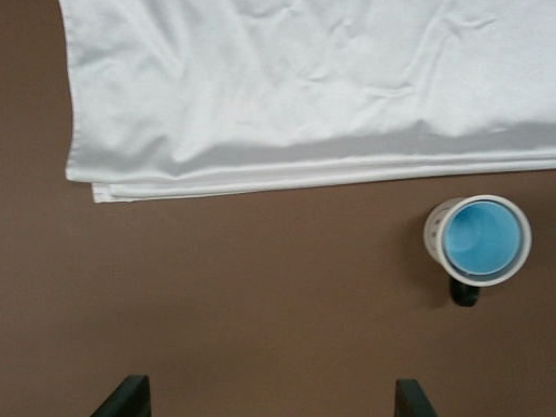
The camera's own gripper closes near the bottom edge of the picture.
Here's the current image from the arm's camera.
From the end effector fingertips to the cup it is 16.0 in.
